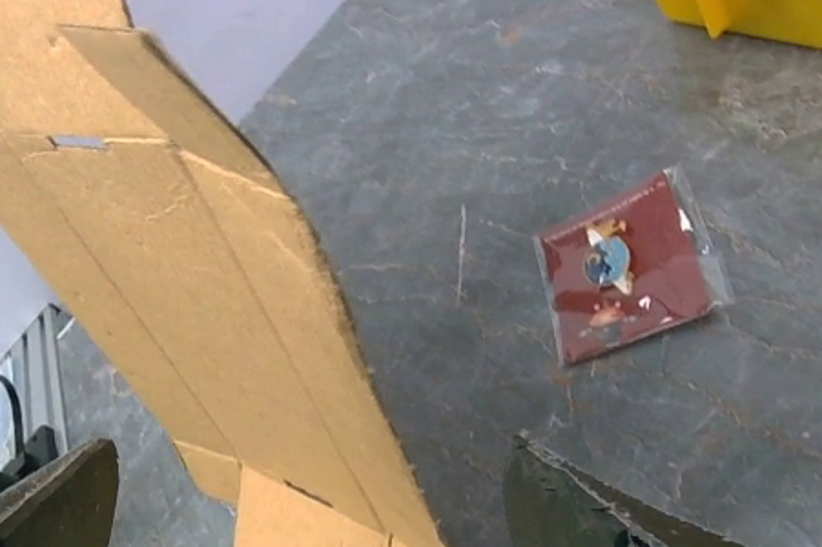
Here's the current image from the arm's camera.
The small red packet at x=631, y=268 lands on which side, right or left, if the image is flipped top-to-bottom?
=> right
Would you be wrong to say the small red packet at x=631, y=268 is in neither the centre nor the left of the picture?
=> no
